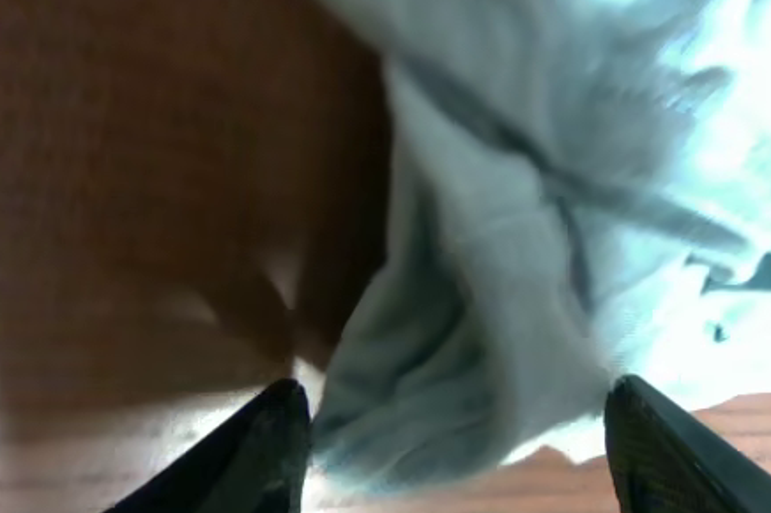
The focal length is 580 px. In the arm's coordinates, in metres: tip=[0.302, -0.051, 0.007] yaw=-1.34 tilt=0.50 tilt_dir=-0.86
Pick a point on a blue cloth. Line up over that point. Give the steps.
Blue cloth: at (473, 363)
Where the gripper would land: (429, 378)
Gap right in the image ≈ 0.008 m
Gap up in the image ≈ 0.002 m
Image right, in the arm's axes = (cos(yaw), sin(yaw)) = (cos(-1.34), sin(-1.34)) = (0.229, -0.973)
Image up, in the arm's axes = (-sin(yaw), cos(yaw)) = (0.973, 0.229)
Move = gap right · image right + gap up · image up = 0.008 · (0.229, -0.973) + 0.002 · (0.973, 0.229) = (0.004, -0.007) m
Target = tip + move = (0.302, -0.051) + (0.004, -0.007) = (0.306, -0.058) m
Distance to move = √(0.004² + (-0.007)²) = 0.008 m
Lined up before moving (within 0.02 m)? 0.008 < 0.02, so yes
